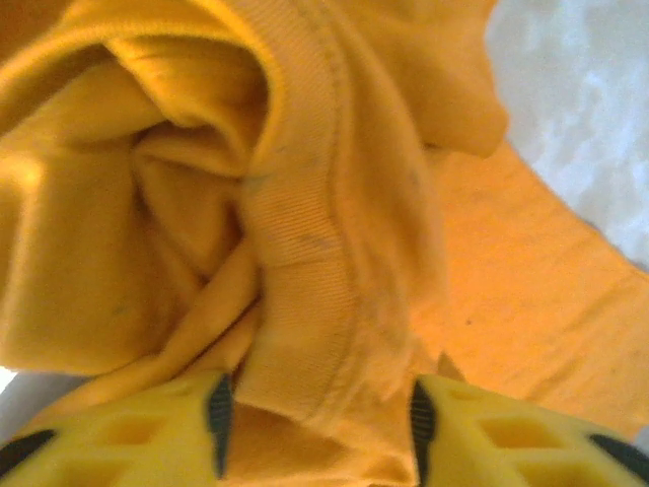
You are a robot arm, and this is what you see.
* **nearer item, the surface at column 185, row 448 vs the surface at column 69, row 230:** The surface at column 185, row 448
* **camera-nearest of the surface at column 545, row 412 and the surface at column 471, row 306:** The surface at column 545, row 412
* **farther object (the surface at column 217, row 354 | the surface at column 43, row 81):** The surface at column 217, row 354
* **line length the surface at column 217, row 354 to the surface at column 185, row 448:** 3.5 cm
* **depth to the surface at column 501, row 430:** 7.2 cm
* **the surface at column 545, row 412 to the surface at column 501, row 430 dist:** 0.9 cm
